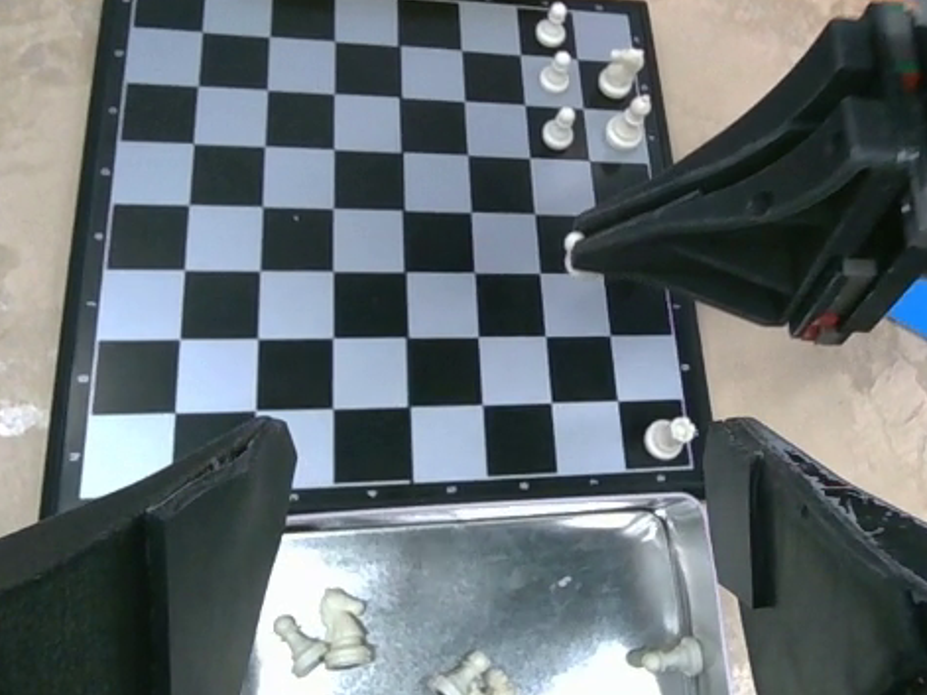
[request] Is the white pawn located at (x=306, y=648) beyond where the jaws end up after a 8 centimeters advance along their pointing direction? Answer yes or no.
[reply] No.
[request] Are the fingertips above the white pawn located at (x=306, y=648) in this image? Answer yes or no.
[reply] Yes.
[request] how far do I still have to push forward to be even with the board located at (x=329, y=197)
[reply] 8.5 inches.
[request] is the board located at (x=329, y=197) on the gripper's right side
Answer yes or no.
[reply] No.
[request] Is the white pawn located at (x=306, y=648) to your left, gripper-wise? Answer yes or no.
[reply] Yes.
